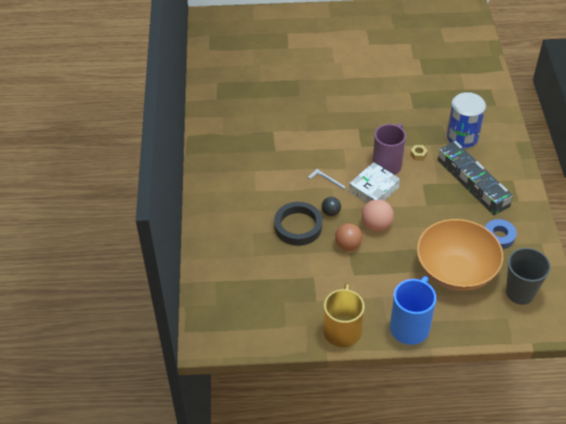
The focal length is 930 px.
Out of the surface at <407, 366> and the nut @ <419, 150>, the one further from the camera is the surface at <407, 366>.
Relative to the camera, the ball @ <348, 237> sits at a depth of 1.89 m.
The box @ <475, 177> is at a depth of 2.01 m.
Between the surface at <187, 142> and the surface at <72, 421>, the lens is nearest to the surface at <187, 142>.
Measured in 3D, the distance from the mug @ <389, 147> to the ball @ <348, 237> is 0.24 m.
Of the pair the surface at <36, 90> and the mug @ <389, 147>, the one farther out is the surface at <36, 90>.
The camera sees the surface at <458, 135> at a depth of 2.09 m.
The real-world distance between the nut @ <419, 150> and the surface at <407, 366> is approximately 0.90 m.
